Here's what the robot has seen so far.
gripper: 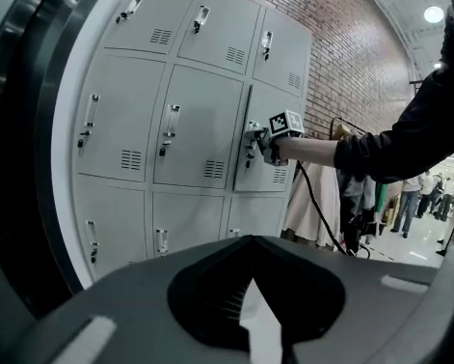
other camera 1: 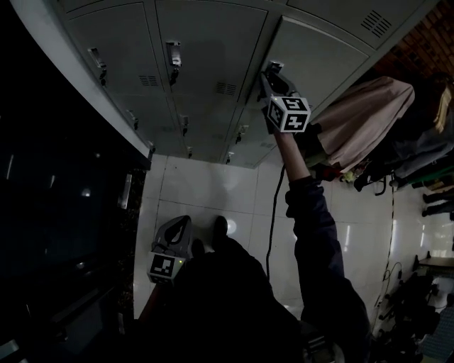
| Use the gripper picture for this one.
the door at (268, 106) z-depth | 53cm. |
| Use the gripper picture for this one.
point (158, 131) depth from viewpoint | 46cm. |
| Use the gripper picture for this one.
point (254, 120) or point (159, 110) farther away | Point (254, 120). |
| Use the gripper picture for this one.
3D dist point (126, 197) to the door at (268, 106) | 64cm. |
